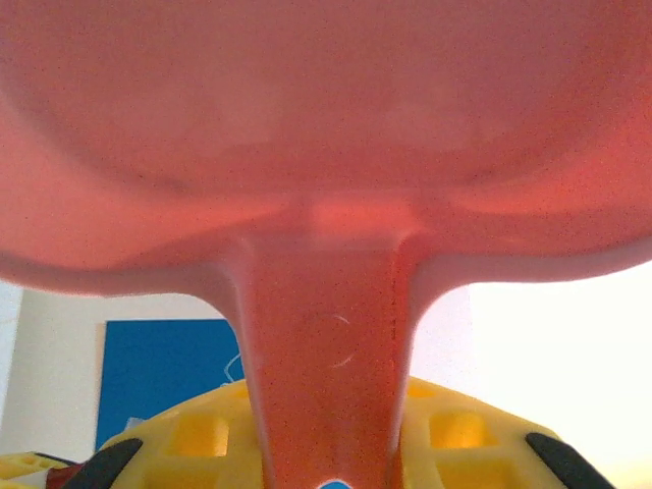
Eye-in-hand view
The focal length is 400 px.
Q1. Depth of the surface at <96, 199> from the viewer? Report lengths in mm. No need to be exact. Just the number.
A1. 75

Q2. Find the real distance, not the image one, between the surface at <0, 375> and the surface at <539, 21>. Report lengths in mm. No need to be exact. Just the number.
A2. 840

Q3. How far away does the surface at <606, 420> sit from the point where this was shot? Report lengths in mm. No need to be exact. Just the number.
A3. 812

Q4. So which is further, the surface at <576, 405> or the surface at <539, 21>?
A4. surface at <576, 405>

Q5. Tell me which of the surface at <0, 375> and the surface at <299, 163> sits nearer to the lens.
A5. surface at <299, 163>

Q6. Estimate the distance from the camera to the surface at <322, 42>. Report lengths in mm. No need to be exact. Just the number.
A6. 73

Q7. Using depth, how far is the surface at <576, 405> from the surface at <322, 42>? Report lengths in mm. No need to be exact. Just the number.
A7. 963

